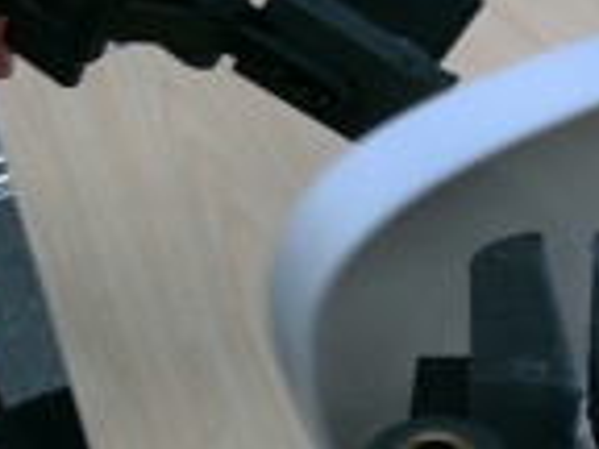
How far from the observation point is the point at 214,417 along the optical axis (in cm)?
28.9

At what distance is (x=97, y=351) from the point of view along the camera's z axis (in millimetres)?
314

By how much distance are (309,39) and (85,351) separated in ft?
0.58

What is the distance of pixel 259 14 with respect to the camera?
174 mm

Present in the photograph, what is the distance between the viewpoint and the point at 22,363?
1088 millimetres

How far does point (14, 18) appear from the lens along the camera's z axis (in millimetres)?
172

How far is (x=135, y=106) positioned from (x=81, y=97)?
2.5cm

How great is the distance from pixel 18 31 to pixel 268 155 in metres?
0.19

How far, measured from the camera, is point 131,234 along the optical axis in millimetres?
347

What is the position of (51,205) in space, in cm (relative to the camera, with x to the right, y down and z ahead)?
(-8.9, -0.7, 36.3)

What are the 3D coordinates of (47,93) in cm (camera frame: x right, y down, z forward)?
(-10.2, -5.5, 41.1)

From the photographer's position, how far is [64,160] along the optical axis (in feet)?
1.25

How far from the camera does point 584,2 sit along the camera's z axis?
0.40 metres

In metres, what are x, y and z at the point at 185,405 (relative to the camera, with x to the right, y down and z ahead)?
(-0.034, 0.057, 0.294)

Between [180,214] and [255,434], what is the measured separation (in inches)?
3.91

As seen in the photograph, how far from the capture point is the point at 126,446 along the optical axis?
28.9 cm

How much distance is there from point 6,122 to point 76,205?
6.4 cm
